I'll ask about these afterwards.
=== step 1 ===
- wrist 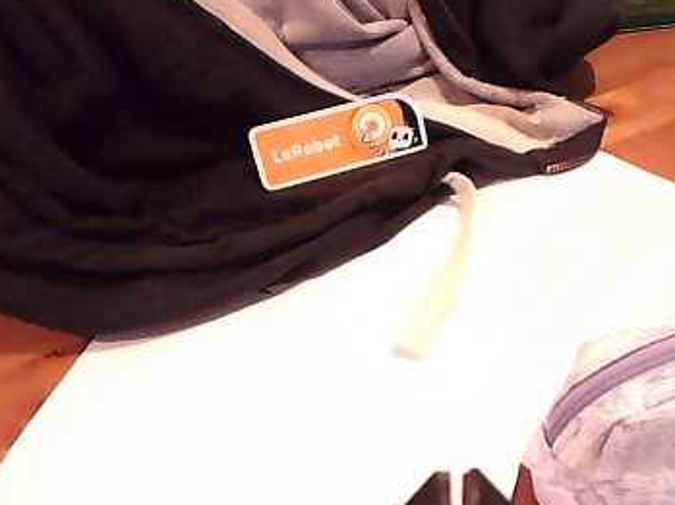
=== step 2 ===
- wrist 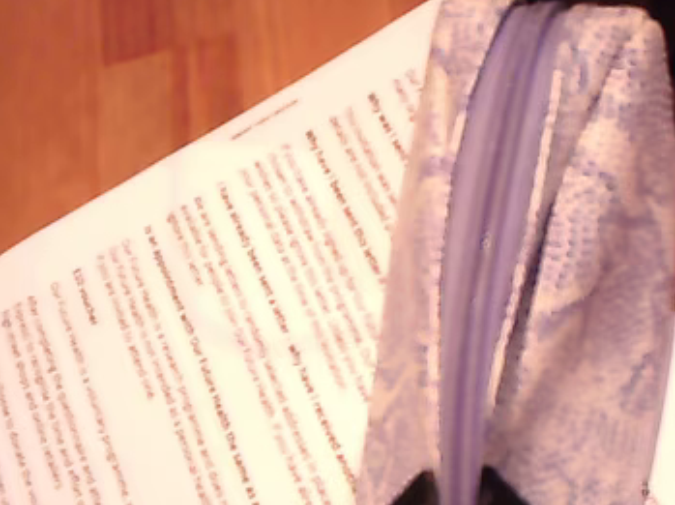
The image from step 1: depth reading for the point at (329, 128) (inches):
19.8
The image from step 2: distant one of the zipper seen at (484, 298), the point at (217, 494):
point at (217, 494)
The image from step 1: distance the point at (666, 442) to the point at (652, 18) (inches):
16.3
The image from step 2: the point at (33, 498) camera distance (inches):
9.6
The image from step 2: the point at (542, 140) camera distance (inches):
5.4
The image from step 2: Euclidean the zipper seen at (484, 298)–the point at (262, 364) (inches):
4.5
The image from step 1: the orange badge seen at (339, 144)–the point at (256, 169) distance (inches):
1.9
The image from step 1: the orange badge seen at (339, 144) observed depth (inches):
19.8
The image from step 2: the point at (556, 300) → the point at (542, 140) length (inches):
1.0
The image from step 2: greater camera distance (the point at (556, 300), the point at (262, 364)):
point at (262, 364)
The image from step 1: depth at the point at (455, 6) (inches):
20.9
